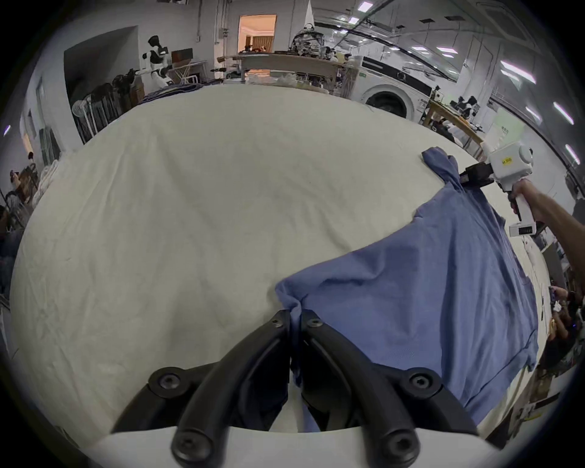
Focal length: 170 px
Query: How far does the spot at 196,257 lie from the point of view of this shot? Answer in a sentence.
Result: I'd estimate 5.1 inches.
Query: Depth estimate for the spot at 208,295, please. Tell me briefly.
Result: Roughly 4.5 inches.
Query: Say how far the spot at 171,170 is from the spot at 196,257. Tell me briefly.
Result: Looks like 5.5 inches.
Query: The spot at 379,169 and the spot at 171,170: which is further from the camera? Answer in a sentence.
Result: The spot at 379,169 lies farther out.
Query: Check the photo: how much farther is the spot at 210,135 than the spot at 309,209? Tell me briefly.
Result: Around 2.5 inches deeper.
